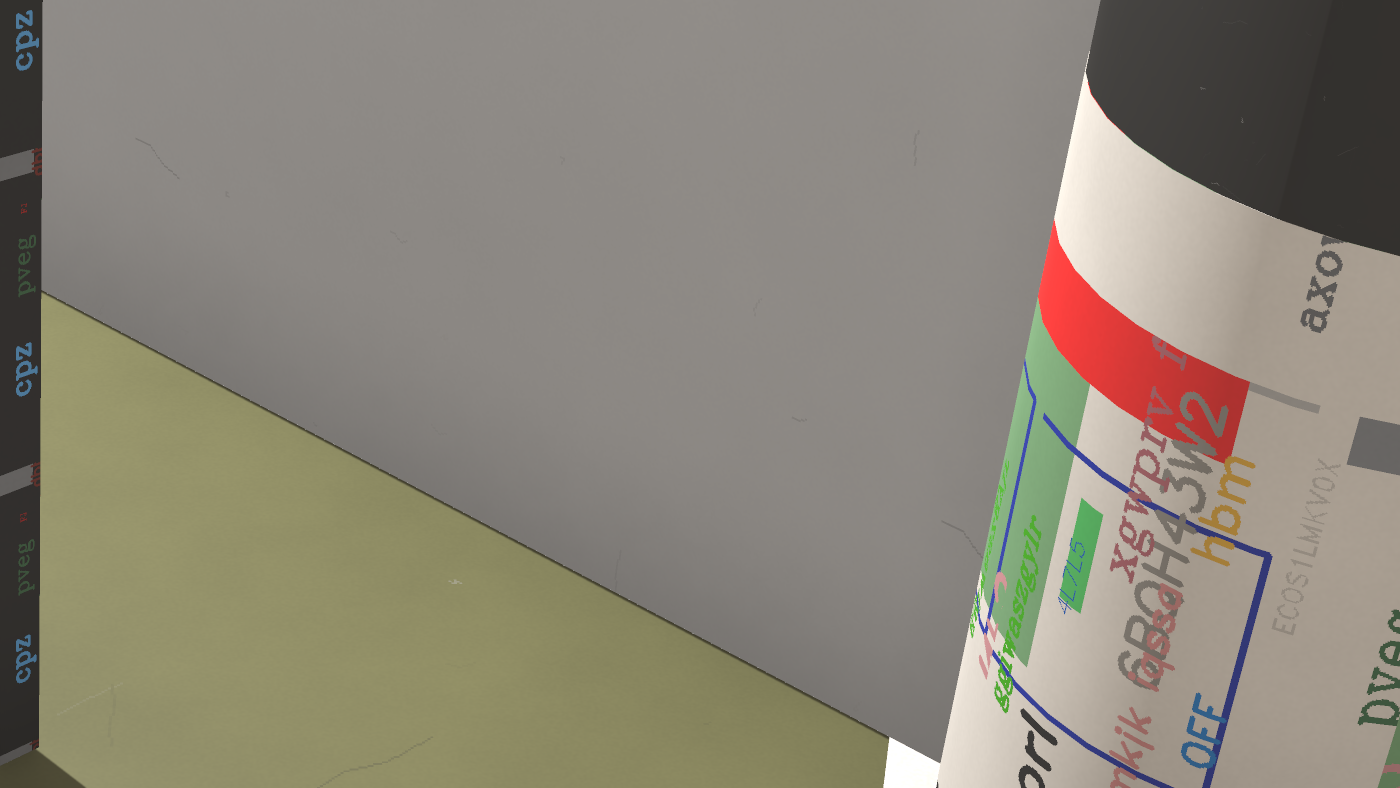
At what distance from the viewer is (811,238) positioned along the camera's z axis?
1.475ft

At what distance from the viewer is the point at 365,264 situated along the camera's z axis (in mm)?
518

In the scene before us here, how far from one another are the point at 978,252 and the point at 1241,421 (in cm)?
11.3

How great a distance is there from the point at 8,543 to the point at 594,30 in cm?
13.4

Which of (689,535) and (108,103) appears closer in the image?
(689,535)

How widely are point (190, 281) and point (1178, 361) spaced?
281 millimetres

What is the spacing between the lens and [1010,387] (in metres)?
0.435

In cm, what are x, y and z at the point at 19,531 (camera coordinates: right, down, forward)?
(-10.8, 2.2, 41.9)

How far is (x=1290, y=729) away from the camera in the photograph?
33.7 cm

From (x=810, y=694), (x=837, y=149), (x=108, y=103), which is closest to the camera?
(x=837, y=149)

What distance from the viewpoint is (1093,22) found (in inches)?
15.88

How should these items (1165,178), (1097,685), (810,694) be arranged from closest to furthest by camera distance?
(1165,178) → (1097,685) → (810,694)

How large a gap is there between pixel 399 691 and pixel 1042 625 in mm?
153

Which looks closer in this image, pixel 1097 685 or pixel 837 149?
pixel 1097 685

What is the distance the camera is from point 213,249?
54.4 cm

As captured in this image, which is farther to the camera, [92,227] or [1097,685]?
[92,227]

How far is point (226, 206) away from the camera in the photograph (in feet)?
1.763

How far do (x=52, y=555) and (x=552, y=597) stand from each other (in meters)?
0.094

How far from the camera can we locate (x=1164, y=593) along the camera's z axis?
0.337 m

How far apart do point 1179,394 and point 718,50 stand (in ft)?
0.480

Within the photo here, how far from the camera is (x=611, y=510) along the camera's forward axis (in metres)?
0.500

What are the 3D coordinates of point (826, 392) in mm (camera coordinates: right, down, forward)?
(22, 0, 459)

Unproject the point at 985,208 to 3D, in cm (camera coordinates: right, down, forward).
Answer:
(4.6, -3.0, 42.6)
